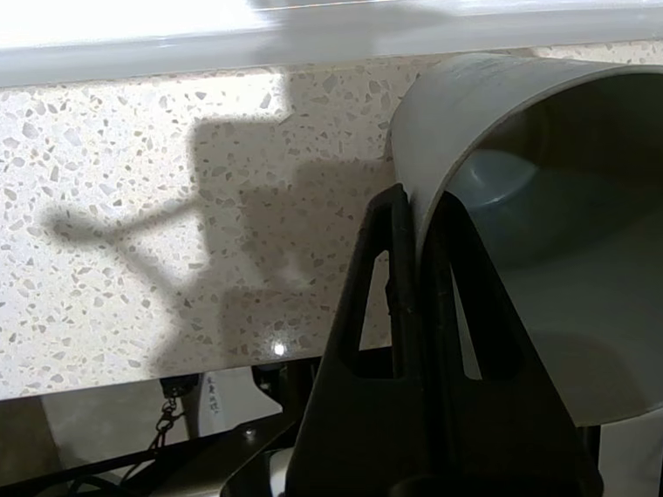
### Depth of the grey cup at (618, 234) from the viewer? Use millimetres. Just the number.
172

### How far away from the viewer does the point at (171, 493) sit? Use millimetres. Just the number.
374

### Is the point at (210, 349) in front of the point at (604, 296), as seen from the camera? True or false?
false

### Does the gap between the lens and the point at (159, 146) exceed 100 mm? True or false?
true

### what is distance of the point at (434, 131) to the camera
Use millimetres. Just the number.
139

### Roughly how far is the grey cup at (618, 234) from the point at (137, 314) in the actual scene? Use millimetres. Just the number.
191

